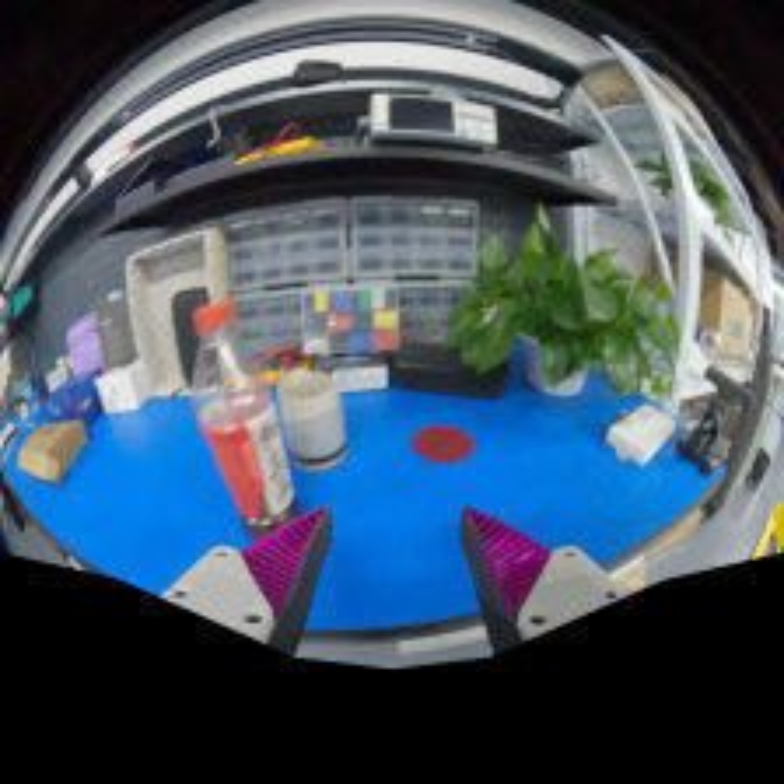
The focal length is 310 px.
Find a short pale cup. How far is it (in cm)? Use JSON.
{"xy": [316, 421], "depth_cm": 35.0}
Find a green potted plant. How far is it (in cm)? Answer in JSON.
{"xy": [572, 309], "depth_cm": 37.4}
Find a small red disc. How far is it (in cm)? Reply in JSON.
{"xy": [442, 442], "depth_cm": 42.6}
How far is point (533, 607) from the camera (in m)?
0.062
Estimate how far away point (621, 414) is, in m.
0.448
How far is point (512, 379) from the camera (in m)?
0.624
